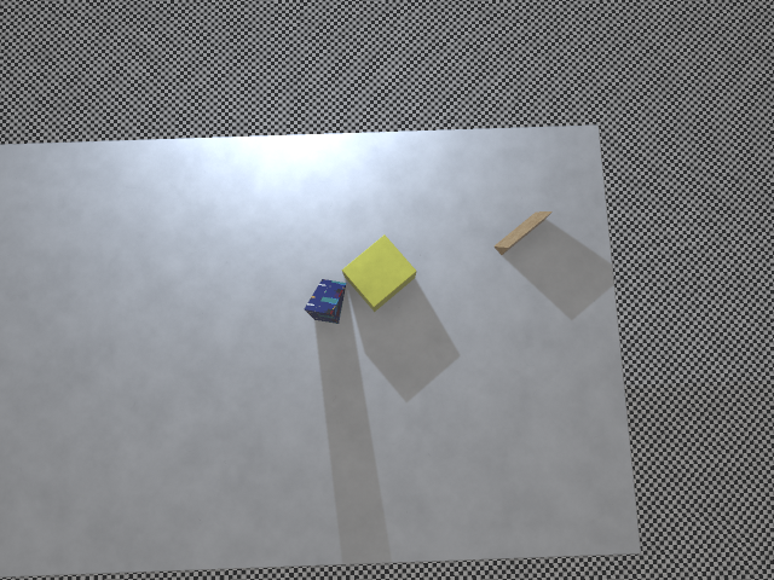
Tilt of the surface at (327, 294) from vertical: 28 deg
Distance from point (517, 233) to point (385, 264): 9.8 inches
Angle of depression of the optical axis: 80 deg
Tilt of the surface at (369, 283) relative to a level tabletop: 0 deg
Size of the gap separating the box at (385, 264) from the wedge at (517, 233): 6.2 inches
